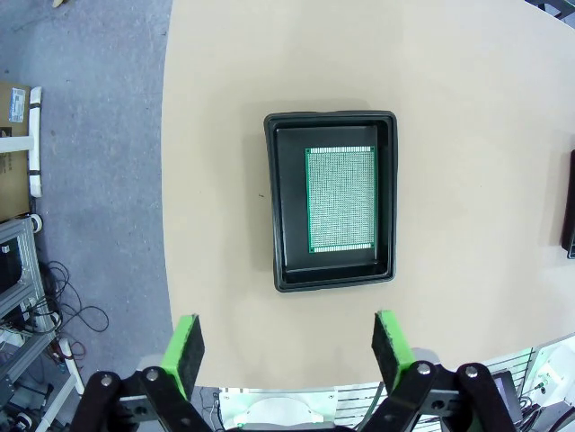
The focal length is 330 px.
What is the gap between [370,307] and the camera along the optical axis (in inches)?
15.72

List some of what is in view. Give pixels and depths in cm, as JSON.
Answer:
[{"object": "black ESD tray", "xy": [291, 207], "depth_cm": 35.8}, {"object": "BCB", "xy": [340, 201], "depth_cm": 36.0}, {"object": "tan table", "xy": [467, 108], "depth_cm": 34.9}]

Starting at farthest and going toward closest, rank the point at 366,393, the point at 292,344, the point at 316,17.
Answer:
the point at 366,393 → the point at 292,344 → the point at 316,17

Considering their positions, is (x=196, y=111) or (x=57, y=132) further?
(x=57, y=132)

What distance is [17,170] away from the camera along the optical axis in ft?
3.305

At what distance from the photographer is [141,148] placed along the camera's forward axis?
3.717 ft

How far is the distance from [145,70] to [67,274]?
3.133 feet

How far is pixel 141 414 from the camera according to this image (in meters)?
0.082

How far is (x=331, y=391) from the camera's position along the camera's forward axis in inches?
22.94

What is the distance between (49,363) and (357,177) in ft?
6.412

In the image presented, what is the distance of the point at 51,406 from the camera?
1113 mm

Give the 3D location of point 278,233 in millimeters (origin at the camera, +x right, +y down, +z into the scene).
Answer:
(-10, 13, 330)

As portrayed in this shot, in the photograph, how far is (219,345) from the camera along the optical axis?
0.396 metres

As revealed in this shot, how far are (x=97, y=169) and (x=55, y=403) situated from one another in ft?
3.978

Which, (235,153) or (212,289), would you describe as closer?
(235,153)

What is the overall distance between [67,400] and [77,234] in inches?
45.43

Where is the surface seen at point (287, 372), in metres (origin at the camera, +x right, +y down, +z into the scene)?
(0.000, 0.209, 0.414)

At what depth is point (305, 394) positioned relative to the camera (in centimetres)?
57.9
